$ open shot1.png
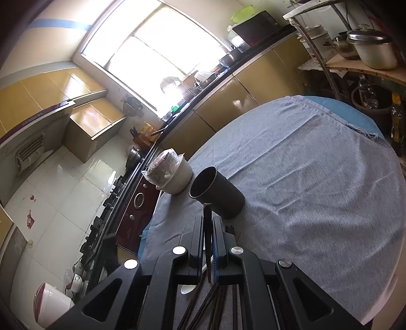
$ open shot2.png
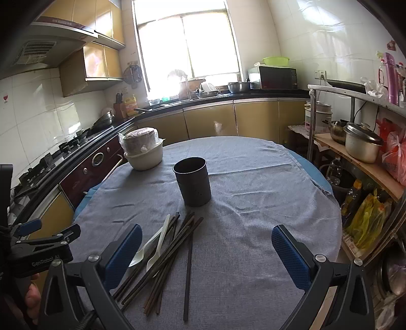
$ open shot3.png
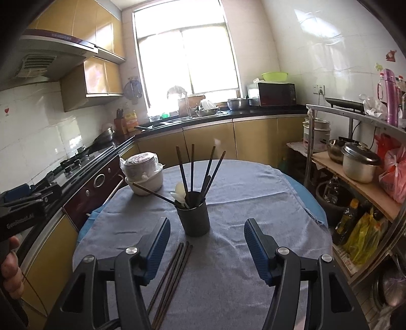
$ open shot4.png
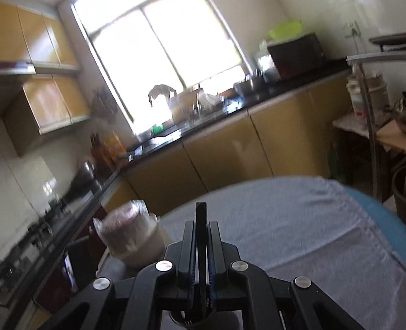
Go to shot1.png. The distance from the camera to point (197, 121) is 120.3 centimeters.
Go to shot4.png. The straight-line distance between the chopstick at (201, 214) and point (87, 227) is 81.0 centimeters.
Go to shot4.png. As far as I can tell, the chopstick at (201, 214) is 12.7 centimeters from the camera.
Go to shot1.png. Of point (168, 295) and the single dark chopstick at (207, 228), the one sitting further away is the single dark chopstick at (207, 228).
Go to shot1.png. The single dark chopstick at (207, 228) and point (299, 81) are 141.8 centimeters apart.
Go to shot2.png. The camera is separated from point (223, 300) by 19.0 centimeters.
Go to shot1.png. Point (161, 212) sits 66.3 centimeters from the camera.
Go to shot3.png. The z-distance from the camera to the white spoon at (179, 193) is 39.5 centimeters.
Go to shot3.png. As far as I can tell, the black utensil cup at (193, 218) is 37.1 centimeters from the camera.
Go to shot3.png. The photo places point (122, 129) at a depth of 156.1 centimeters.
